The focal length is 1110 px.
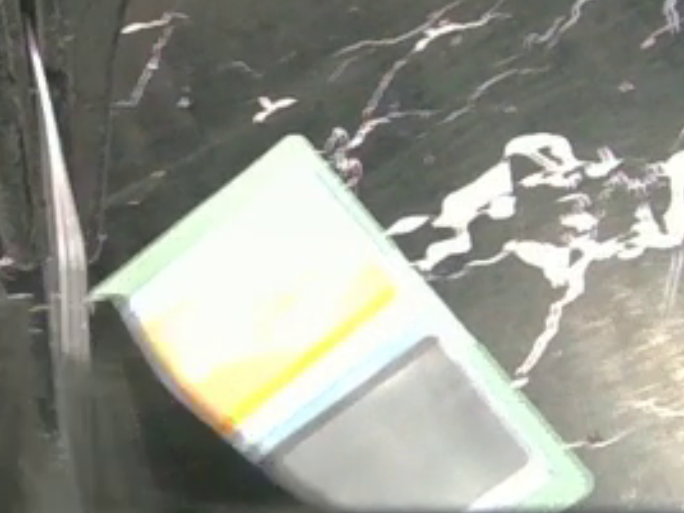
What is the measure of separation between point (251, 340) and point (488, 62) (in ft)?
0.441

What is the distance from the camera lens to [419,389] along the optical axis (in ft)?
1.314

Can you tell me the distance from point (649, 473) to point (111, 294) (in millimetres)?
195

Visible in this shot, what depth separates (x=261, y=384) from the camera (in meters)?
0.411

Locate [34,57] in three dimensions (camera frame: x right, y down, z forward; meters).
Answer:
(-0.040, -0.026, 0.138)

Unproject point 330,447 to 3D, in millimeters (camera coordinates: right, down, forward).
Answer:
(-6, 66, 402)

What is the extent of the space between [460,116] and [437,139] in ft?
0.039

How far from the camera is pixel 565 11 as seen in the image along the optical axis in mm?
427

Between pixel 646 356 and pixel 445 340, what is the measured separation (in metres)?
0.064

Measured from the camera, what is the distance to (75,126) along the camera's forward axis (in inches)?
5.73

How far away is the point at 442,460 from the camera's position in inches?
15.46

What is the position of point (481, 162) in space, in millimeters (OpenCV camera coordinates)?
(47, -35, 421)

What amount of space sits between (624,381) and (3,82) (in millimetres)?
304

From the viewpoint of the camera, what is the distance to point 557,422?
40.3 centimetres

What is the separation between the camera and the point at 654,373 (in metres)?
0.401

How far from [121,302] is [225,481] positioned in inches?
13.77

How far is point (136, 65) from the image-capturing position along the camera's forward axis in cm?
44.7

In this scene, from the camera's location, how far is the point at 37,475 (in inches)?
3.49
